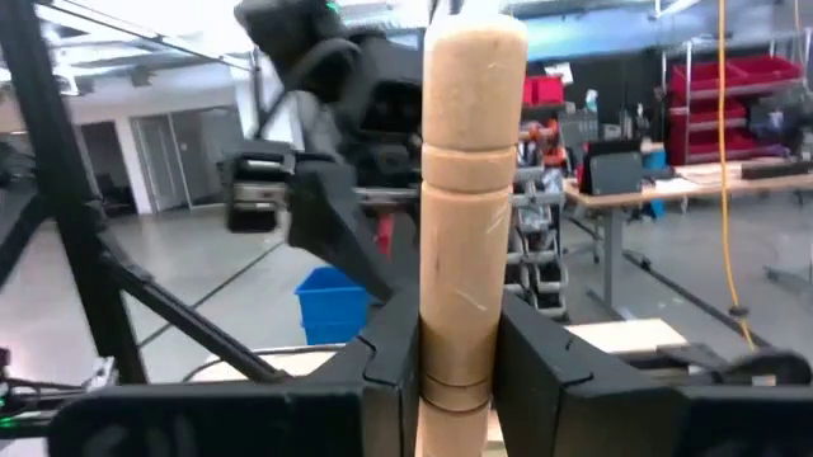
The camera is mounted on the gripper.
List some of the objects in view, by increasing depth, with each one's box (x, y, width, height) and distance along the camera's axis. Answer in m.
- wooden desk: [192, 319, 495, 138], 0.595 m
- red storage bin: [526, 76, 38, 31], 1.983 m
- wooden desk: [564, 161, 249, 158], 2.040 m
- metal shelving rack: [504, 165, 64, 155], 2.101 m
- blue plastic bin: [644, 150, 24, 68], 4.109 m
- red storage bin: [668, 129, 94, 37], 4.250 m
- red storage bin: [728, 56, 75, 29], 4.252 m
- red box: [689, 131, 67, 24], 4.263 m
- red storage bin: [671, 62, 76, 37], 4.290 m
- red storage bin: [669, 99, 78, 29], 4.294 m

